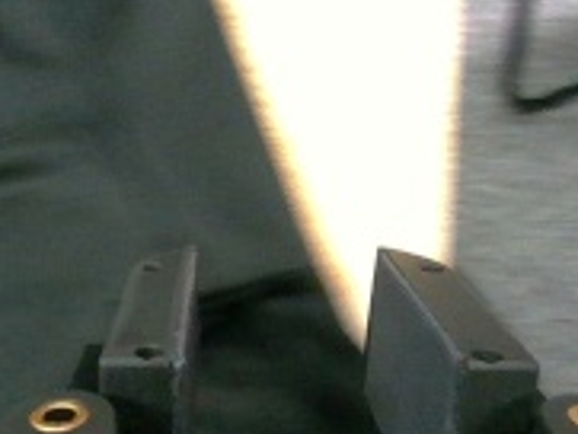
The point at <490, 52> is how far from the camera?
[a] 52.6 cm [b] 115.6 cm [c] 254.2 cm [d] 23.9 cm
[b] 115.6 cm
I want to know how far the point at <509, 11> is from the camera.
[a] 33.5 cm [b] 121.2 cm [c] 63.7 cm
[b] 121.2 cm
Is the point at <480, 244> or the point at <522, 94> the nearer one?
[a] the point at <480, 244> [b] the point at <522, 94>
[a] the point at <480, 244>
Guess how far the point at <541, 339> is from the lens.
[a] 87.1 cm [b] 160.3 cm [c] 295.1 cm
[a] 87.1 cm
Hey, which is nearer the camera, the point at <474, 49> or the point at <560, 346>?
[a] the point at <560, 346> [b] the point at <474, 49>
[a] the point at <560, 346>
